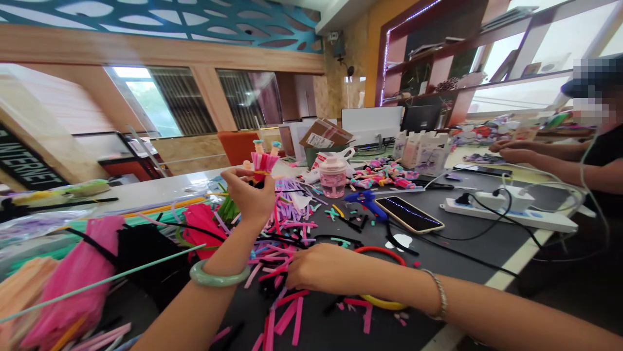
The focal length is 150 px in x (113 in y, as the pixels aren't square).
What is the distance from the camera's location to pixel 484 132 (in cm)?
131.1

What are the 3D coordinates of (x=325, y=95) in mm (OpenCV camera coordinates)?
(278, -2025, 2892)

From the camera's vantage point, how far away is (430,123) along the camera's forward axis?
1.608 meters

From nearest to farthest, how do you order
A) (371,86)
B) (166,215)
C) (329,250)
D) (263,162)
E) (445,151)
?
(329,250) < (263,162) < (166,215) < (445,151) < (371,86)

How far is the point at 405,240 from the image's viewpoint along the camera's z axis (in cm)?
33.4

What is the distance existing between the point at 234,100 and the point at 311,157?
248.8 cm

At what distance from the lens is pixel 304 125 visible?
97.6 centimetres

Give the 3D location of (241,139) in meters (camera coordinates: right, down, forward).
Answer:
(-0.554, -0.393, 1.223)

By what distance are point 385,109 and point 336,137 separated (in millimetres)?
776

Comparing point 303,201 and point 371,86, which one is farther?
point 371,86

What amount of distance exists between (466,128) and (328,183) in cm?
160.6

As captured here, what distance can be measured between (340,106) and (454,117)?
1.772m

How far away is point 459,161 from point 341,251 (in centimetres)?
105.5

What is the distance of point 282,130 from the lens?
118.1cm

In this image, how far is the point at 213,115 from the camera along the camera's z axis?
2.345 metres

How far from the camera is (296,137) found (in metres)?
0.995

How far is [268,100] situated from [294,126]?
4.443 m

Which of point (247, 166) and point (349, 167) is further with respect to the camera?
point (349, 167)

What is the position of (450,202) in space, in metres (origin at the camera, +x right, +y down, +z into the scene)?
(0.391, 0.097, 0.429)

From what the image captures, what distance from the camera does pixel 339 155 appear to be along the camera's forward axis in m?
0.676

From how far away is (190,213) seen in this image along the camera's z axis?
0.443m

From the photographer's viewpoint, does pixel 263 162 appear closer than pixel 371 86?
Yes

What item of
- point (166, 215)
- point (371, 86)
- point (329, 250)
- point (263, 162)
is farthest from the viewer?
point (371, 86)
